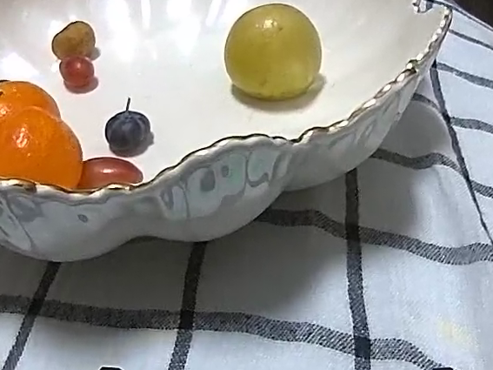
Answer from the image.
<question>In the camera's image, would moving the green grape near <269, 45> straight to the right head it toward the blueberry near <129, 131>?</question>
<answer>no</answer>
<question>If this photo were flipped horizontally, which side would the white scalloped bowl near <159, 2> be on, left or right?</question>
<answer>right</answer>
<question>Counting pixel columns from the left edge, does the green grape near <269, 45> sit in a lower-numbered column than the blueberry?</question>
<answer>no</answer>
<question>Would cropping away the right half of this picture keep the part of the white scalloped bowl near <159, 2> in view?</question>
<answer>yes</answer>
